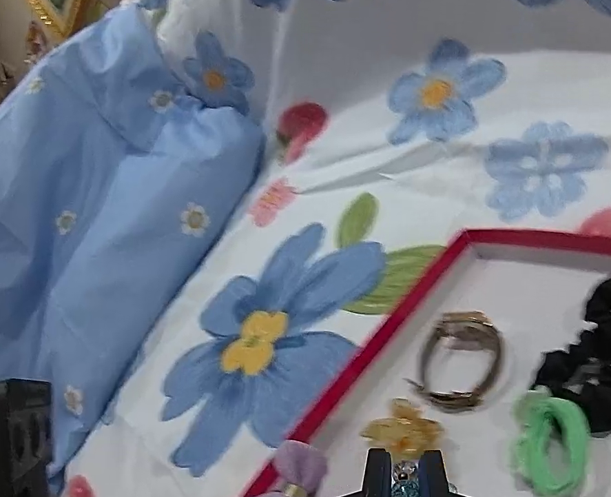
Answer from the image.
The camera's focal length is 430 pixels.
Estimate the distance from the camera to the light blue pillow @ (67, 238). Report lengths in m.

0.703 m

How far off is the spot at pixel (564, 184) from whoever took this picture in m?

0.284 m

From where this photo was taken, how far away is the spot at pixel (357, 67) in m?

0.501 m

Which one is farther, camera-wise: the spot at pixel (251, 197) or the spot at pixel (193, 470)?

the spot at pixel (251, 197)

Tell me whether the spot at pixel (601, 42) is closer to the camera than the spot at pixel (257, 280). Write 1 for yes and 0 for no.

1

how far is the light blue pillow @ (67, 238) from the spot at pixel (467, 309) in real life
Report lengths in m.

0.707 m

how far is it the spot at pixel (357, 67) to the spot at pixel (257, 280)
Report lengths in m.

0.289 m

